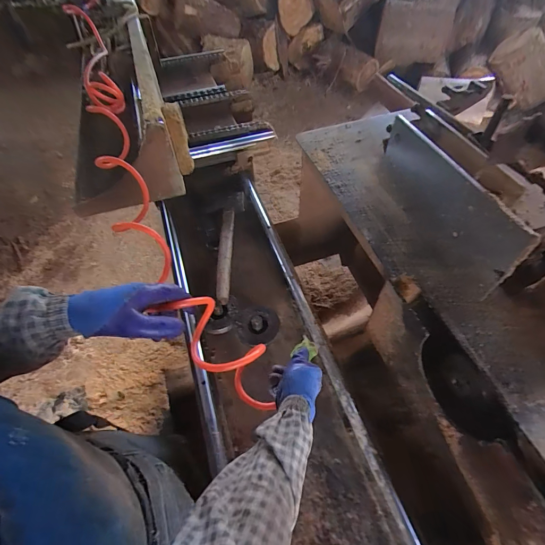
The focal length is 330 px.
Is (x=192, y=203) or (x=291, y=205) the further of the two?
(x=291, y=205)

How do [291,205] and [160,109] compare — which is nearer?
[160,109]

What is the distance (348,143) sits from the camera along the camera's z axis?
3.361 feet

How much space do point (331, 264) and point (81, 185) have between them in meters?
1.18

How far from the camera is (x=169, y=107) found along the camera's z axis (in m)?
0.75

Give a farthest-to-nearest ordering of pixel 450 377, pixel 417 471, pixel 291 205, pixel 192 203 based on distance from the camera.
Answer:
pixel 291 205 > pixel 192 203 > pixel 417 471 > pixel 450 377

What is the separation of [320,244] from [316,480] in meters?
0.91

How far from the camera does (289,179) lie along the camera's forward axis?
6.988 feet

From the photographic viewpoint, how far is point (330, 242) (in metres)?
1.35

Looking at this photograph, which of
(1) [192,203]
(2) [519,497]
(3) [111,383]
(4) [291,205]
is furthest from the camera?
(4) [291,205]

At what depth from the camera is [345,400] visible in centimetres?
68.8

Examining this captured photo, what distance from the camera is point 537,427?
1.828 ft

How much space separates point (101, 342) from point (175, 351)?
0.41 metres

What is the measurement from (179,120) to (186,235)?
36.9 cm

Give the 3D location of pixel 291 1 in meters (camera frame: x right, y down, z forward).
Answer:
(0.131, -1.881, 2.258)

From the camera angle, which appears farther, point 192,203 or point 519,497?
point 192,203

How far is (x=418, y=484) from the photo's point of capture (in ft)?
2.72

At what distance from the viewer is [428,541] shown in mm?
756

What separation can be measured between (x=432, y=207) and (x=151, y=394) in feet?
4.36

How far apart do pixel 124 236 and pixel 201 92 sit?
43.21 inches

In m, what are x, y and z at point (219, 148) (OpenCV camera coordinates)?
(-0.180, -0.417, 1.098)

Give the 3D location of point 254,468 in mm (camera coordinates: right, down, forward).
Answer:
(-24, 252, 419)

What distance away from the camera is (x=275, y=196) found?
2.07 meters
